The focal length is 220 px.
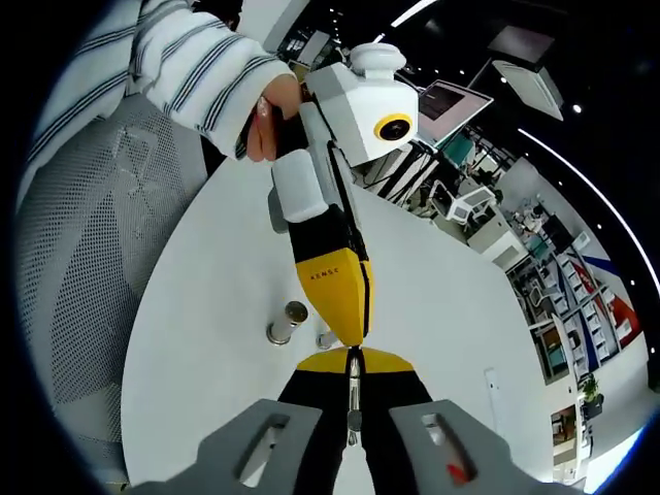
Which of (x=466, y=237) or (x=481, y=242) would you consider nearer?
(x=481, y=242)

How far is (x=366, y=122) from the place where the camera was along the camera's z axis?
0.120 m

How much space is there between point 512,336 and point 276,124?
78.0cm

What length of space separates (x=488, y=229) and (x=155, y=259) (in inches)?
144.10

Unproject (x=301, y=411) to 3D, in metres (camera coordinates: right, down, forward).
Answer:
(-0.013, 0.049, 0.054)

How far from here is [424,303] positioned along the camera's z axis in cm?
36.8

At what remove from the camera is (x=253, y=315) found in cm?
20.8

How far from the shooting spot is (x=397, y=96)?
0.108 meters

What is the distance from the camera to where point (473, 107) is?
0.426 m

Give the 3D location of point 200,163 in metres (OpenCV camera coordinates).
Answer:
(-0.221, -0.139, 0.264)

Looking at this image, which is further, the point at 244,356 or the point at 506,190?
the point at 506,190

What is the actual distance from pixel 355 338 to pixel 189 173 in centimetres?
31.5

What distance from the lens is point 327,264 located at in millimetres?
98

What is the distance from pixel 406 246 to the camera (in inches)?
18.10

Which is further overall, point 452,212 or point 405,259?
point 452,212

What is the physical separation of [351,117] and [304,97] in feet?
0.119

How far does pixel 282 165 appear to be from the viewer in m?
0.097
